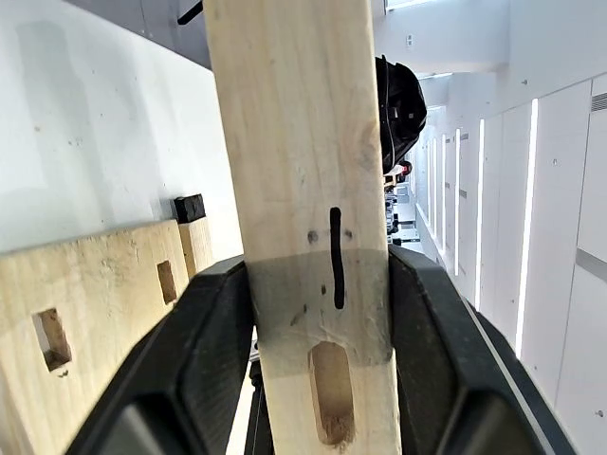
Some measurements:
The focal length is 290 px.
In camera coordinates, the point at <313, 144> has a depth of 3 in.
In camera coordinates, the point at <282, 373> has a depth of 3 in.
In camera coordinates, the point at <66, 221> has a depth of 8 in.
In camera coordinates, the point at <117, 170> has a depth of 9 in.
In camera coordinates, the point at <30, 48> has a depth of 7 in.
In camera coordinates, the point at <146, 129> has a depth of 11 in.
